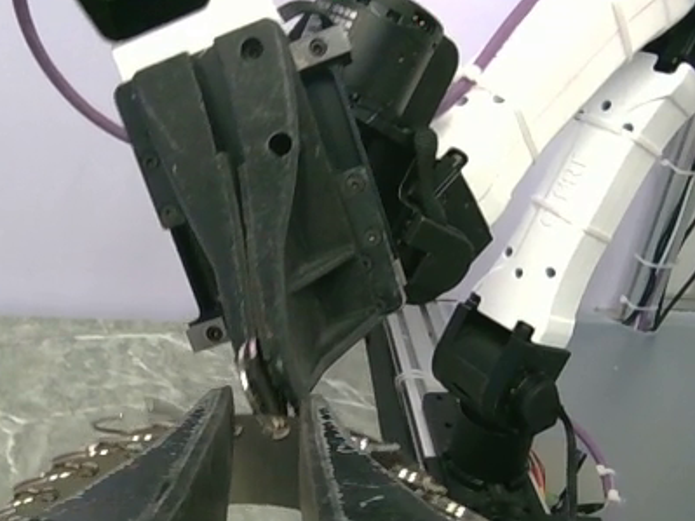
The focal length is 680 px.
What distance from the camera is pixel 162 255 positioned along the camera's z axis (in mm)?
770

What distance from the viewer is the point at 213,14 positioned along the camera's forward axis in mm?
230

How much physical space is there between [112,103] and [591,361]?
568 mm

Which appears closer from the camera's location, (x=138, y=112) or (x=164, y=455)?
(x=164, y=455)

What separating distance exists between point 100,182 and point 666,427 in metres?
0.619

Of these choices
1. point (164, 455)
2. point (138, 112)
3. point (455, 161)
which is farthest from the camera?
point (455, 161)

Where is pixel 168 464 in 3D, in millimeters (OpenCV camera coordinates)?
(-28, 32, 103)

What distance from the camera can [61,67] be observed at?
67.6cm

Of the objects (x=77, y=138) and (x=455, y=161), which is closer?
(x=455, y=161)

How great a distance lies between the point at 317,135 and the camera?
0.220m

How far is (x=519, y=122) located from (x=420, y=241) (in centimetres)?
9.3

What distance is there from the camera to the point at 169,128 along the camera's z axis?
0.683 ft

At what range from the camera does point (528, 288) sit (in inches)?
18.62

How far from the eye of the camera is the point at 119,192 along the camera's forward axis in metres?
0.735

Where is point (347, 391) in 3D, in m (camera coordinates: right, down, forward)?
(0.000, 0.128, 0.661)

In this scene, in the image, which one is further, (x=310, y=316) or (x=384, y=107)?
(x=384, y=107)

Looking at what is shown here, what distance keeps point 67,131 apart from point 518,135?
1.666 feet

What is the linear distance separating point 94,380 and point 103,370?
18 mm

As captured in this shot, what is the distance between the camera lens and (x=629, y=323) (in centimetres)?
81.8

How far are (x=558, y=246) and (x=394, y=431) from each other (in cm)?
24.1

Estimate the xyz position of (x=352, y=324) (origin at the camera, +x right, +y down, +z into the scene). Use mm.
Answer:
(1, 21, 218)

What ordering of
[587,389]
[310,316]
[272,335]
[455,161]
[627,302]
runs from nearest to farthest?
1. [272,335]
2. [310,316]
3. [455,161]
4. [587,389]
5. [627,302]

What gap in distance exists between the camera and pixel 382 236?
9.07 inches
